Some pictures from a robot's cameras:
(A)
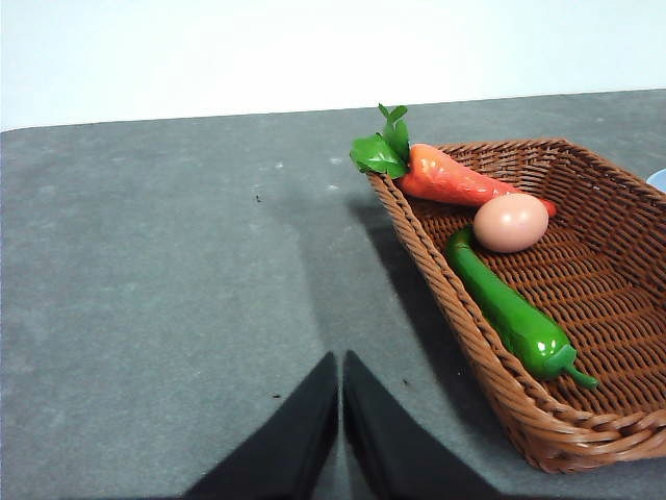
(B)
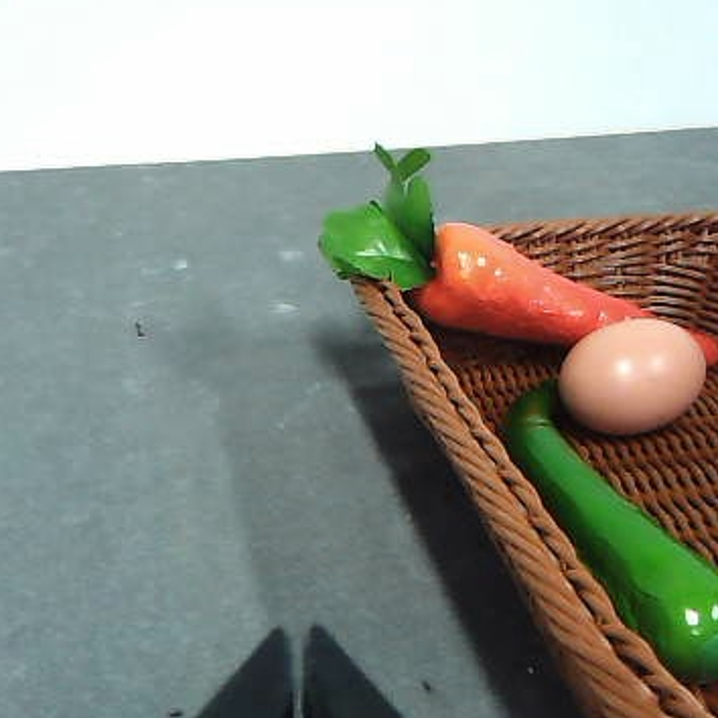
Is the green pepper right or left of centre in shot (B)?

right

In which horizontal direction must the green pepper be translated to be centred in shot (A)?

left

